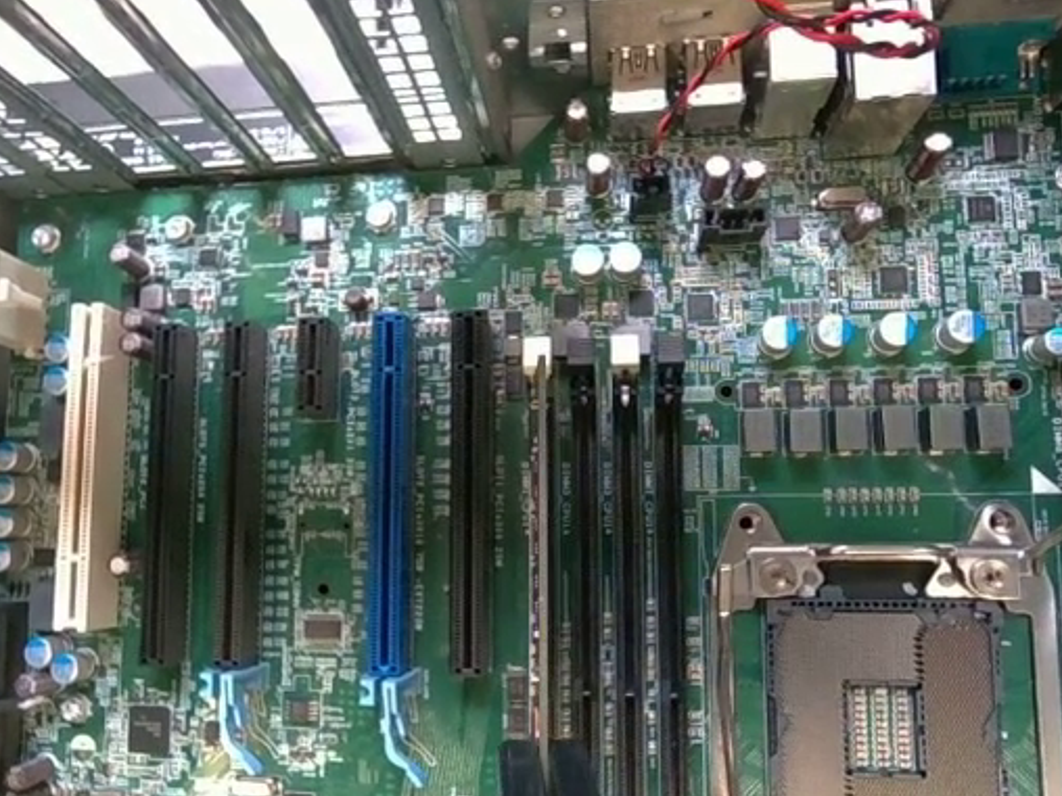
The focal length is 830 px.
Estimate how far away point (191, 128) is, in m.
0.206
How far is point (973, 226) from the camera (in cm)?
19.8
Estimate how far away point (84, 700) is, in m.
0.220
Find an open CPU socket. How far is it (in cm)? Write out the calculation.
Pixel: (887, 728)
Edge pixels: (717, 723), (1060, 716)
Span in pixels = √((1060 - 717)² + (723 - 716)²) = 343 px
True span ≈ 7.5 cm
Depth = focal length · true span / span in pixels = 830 · 7.5 / 343 = 18.1 cm
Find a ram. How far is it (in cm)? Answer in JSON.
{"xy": [540, 550], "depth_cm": 20.3}
